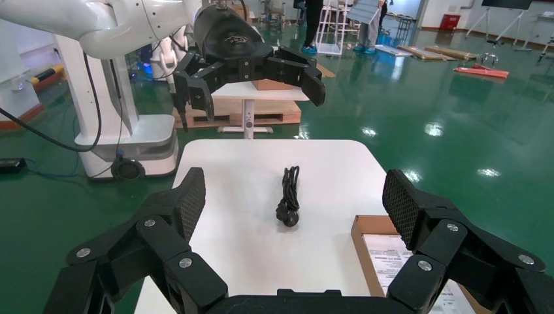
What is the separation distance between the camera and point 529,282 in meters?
0.078

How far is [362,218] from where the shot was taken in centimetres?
56.3

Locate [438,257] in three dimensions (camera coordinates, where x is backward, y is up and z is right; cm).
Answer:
(-8.6, -2.9, 4.8)

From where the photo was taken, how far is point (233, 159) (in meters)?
0.838

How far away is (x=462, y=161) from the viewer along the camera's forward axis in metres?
2.294

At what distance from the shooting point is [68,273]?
7.7 centimetres

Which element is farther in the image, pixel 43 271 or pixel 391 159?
pixel 391 159

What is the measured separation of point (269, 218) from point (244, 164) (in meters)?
0.227

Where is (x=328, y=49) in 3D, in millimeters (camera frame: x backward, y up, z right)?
(-4899, 1907, 867)

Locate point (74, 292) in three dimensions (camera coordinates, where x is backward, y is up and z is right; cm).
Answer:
(-7.2, -3.4, -5.2)

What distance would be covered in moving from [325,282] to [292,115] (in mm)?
2310

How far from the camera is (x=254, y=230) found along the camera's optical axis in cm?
61.0

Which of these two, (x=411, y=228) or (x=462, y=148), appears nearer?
(x=411, y=228)

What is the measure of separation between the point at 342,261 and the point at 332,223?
0.100 meters

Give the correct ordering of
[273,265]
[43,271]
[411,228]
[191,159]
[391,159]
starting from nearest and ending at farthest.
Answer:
[411,228]
[273,265]
[191,159]
[43,271]
[391,159]

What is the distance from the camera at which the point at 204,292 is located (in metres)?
0.071

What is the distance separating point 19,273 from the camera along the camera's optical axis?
4.382 ft

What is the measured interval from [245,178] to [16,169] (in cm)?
213.8

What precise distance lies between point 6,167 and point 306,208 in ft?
7.758

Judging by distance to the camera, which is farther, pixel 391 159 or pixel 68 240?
pixel 391 159

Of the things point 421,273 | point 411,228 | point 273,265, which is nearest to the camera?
point 421,273

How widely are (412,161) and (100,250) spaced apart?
2491mm

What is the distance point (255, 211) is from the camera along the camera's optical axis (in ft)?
2.155
